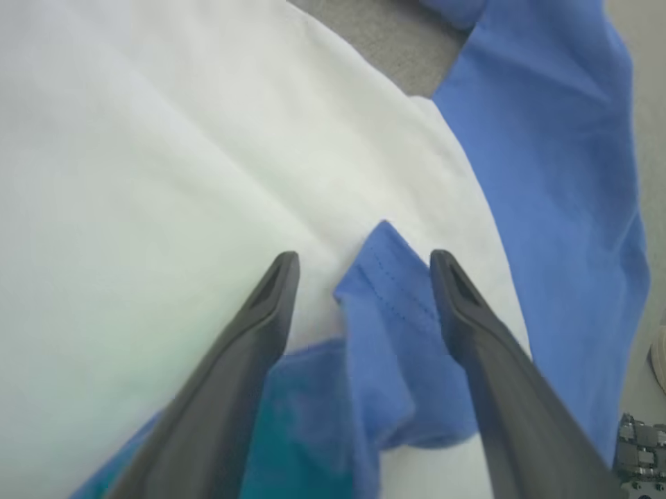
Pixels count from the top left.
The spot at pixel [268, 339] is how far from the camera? Approximately 3.3 inches
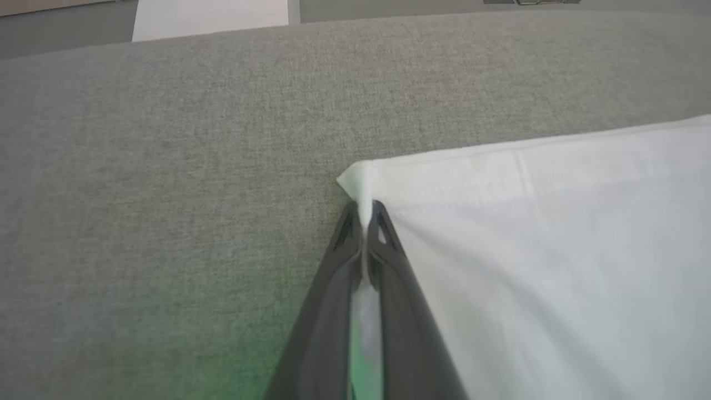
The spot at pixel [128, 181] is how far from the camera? Approximately 3.8 inches
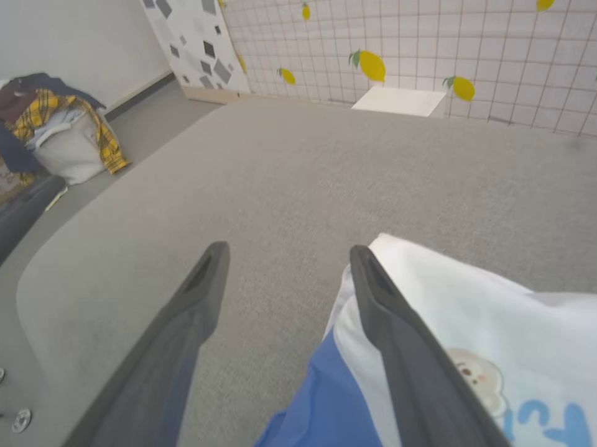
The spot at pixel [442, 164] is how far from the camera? Approximately 12.7 inches
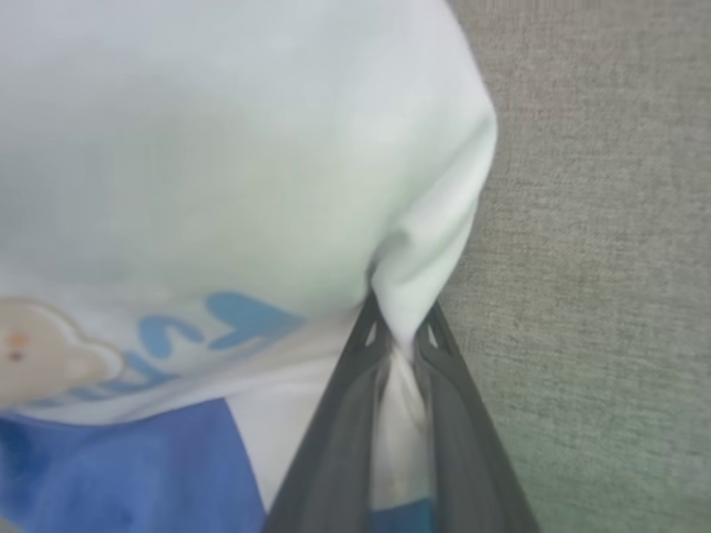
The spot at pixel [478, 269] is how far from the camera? Approximately 3.9 inches
